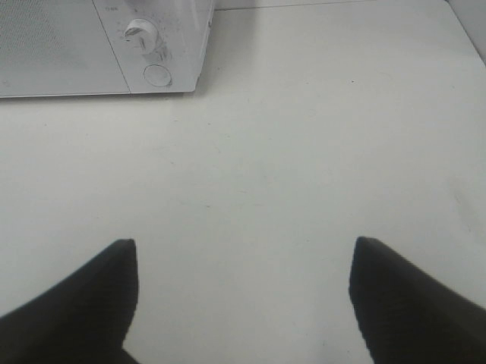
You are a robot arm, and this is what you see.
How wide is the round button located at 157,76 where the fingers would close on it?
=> 1.4 inches.
